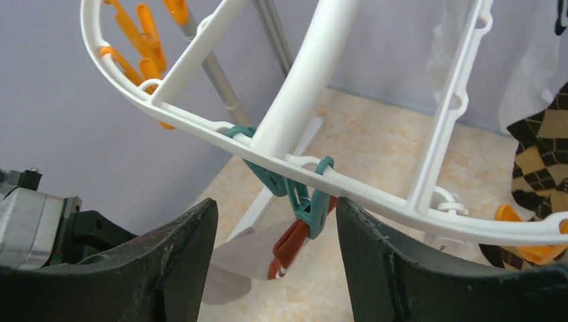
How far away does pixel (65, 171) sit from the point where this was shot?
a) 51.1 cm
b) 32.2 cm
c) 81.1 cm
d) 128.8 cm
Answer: a
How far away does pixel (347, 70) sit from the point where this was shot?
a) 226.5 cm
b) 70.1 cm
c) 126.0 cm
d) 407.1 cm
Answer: b
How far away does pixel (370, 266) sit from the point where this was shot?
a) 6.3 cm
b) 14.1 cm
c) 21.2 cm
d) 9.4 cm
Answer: d
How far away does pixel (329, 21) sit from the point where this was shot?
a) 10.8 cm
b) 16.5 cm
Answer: b
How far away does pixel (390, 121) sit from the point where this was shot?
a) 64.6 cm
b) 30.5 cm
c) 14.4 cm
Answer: a
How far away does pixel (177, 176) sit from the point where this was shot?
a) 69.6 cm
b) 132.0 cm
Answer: a
